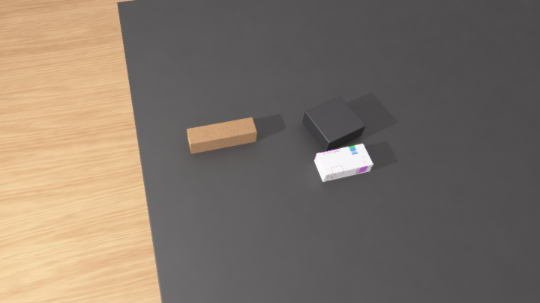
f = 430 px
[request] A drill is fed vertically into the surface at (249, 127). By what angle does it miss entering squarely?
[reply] 0 deg
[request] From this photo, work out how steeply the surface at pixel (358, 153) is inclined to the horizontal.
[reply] 0 deg
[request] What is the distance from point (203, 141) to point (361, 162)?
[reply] 264 millimeters
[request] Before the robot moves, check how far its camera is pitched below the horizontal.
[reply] 58 deg
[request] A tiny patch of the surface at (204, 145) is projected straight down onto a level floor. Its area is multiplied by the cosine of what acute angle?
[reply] 89 deg
